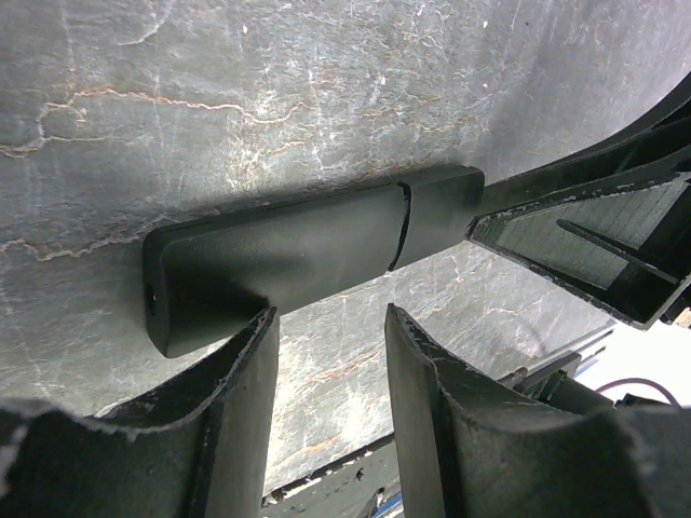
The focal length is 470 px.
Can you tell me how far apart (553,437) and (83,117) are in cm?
10.6

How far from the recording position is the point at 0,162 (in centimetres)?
9.2

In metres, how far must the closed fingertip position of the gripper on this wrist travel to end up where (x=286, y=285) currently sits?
0.018

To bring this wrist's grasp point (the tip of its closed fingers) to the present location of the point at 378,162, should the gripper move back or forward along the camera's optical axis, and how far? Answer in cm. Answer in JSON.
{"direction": "forward", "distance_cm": 2.7}

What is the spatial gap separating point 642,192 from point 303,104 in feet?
0.445

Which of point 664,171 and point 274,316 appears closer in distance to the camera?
point 274,316

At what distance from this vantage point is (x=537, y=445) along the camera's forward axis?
44 millimetres

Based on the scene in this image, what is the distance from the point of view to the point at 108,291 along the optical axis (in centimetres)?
11.9

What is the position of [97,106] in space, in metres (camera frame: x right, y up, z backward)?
(-0.055, 0.034, -0.101)

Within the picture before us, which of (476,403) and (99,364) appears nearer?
(476,403)

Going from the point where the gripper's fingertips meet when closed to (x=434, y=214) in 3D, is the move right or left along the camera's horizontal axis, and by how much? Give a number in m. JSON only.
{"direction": "right", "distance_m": 0.042}

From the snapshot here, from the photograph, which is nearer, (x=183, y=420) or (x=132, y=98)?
(x=183, y=420)

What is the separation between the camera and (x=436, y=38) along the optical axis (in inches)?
6.81

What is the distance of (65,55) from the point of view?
93 millimetres

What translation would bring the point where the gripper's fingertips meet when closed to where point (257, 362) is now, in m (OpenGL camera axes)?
(-0.015, -0.004, 0.044)

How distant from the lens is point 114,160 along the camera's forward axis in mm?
108

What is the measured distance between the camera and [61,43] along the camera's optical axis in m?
0.092

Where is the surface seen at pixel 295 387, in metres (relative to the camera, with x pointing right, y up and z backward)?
(-0.021, -0.054, -0.193)

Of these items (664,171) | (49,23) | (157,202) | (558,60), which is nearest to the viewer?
(49,23)

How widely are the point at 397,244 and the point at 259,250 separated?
66mm

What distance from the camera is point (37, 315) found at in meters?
0.108

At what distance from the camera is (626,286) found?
0.196 m

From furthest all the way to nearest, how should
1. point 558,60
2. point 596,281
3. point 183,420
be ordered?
point 558,60 > point 596,281 > point 183,420

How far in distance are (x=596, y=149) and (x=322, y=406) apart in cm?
17.5

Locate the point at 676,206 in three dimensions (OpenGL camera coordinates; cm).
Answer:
(12.8, 2.0, -18.1)

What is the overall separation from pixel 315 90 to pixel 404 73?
0.139 feet

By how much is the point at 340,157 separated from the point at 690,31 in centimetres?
42.7
